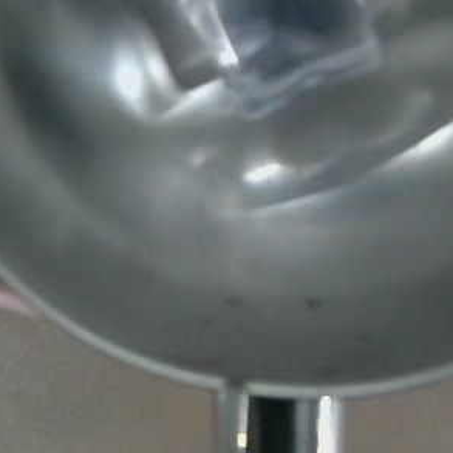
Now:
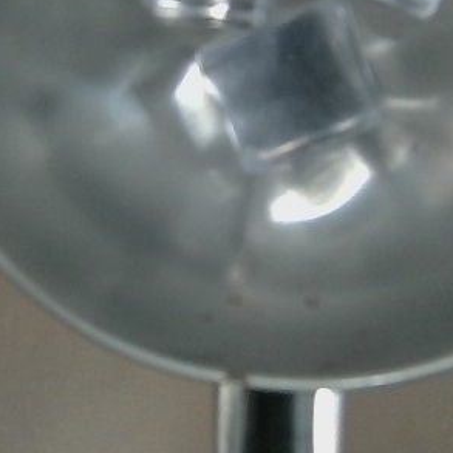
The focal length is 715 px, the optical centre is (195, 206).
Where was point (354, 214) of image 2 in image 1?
moved
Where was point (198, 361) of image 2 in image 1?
moved
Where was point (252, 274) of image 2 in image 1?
moved
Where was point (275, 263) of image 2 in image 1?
moved
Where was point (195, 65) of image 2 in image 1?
moved
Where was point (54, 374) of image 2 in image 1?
hidden
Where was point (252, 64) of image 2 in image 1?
moved
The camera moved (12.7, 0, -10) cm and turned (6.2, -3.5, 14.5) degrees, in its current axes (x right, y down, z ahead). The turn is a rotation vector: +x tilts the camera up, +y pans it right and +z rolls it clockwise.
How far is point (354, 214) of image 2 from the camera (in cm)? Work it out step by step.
Match in image 1: it moved, so can't triangulate
Estimated depth ≈ 10.3 cm
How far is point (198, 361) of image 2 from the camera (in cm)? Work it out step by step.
Match in image 1: it moved, so can't triangulate
Estimated depth ≈ 9.1 cm
